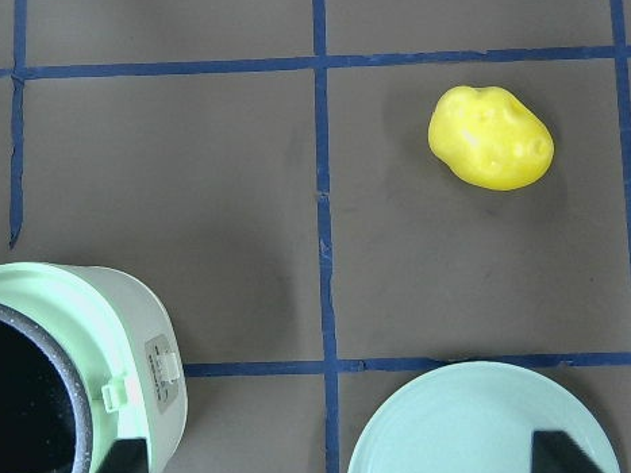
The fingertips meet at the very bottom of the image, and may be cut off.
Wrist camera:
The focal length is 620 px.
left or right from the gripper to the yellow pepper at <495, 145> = right
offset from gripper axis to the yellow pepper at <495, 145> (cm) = right: 13.4, then up: 8.5
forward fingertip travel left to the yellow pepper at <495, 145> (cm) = 29.5
